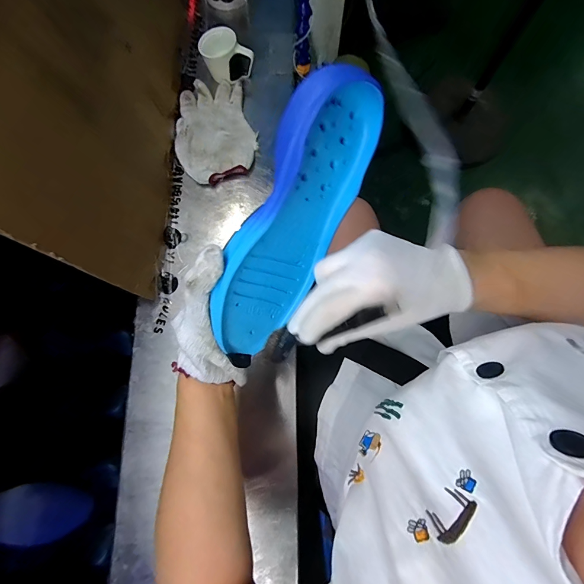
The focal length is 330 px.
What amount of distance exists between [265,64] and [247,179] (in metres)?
0.231

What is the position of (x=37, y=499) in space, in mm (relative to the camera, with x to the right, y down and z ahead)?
(-377, 306, 487)

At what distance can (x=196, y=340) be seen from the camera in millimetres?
294

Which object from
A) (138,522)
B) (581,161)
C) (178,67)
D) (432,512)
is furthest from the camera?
(581,161)

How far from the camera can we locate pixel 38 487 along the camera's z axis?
0.489m

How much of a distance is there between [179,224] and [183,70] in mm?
284

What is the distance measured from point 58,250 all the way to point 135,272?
0.468 feet

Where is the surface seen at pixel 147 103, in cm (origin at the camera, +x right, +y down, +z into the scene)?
(-20.8, -27.2, 47.6)

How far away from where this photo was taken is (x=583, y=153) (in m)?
1.616

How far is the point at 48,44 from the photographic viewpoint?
296 mm

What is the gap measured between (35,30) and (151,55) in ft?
0.740

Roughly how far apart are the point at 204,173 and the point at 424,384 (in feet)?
1.500

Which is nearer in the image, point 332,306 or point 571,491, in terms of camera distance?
point 571,491

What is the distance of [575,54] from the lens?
1511 mm

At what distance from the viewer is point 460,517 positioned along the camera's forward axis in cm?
17.6

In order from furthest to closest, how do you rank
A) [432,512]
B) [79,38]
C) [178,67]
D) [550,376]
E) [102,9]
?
[178,67]
[102,9]
[79,38]
[550,376]
[432,512]

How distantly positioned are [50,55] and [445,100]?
1.546 m

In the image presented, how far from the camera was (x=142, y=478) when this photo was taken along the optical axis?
0.468m

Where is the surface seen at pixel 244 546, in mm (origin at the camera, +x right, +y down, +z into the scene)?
(-41, 220, 284)

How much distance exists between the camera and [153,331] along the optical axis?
502 millimetres

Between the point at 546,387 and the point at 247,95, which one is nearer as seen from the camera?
the point at 546,387

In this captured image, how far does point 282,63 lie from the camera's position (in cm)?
59.8
